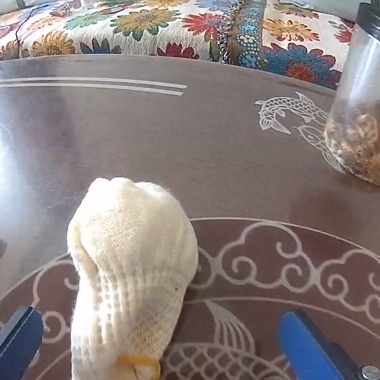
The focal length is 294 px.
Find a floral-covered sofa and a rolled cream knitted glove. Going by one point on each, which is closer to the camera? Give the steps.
Floral-covered sofa: at (154, 24), depth ~ 53.4 cm
Rolled cream knitted glove: at (130, 276), depth ~ 11.2 cm
Depths: 11.2 < 53.4
Closer to the camera: rolled cream knitted glove
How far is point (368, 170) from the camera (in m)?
0.179
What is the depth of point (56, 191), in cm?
20.1
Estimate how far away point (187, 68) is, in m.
0.281
